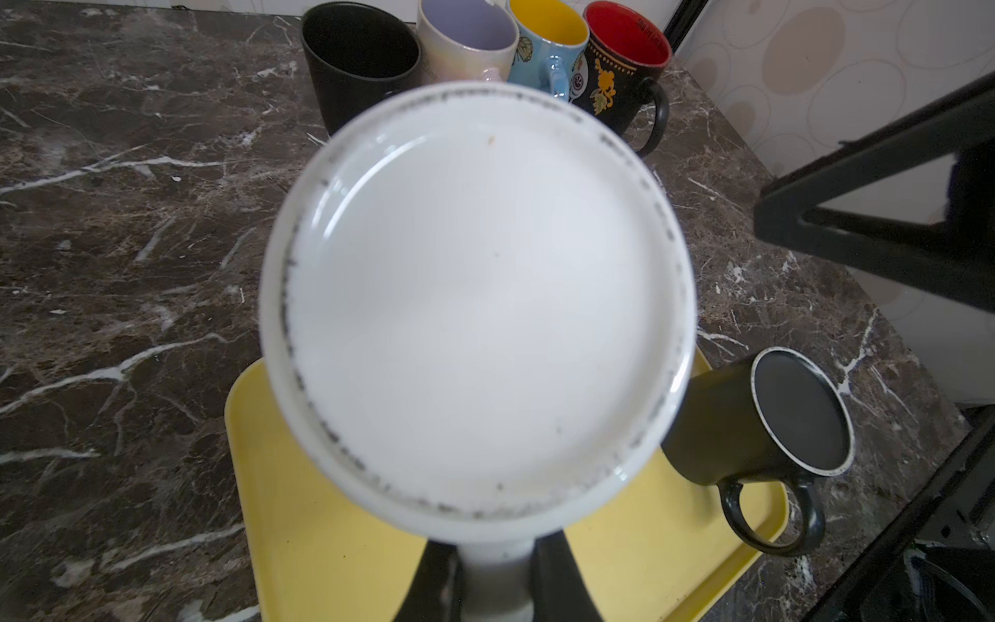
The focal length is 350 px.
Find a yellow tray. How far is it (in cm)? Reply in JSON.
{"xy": [661, 555], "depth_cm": 26.4}
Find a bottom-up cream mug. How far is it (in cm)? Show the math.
Pixel: (478, 292)
Edges: (345, 493), (611, 132)
Span in pixels = √((611 - 345)² + (493 - 132)²) = 448 px
Physical span ≈ 7.3 cm
Depth = focal length × physical span / span in pixels = 350 × 7.3 / 448 = 5.7 cm
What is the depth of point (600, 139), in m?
0.06
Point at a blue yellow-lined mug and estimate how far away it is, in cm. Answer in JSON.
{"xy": [554, 53], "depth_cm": 31.5}
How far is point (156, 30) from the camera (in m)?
0.35
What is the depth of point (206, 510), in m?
0.21
